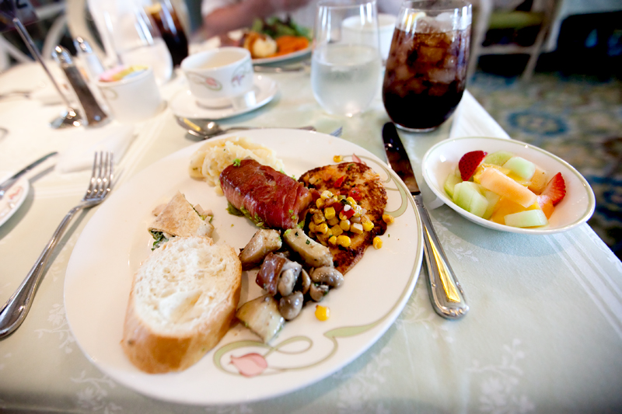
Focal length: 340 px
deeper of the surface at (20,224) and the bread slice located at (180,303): The surface at (20,224).
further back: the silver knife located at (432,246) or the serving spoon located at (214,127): The serving spoon.
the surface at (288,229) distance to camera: 0.273 m.
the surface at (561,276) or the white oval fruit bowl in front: The surface at (561,276).
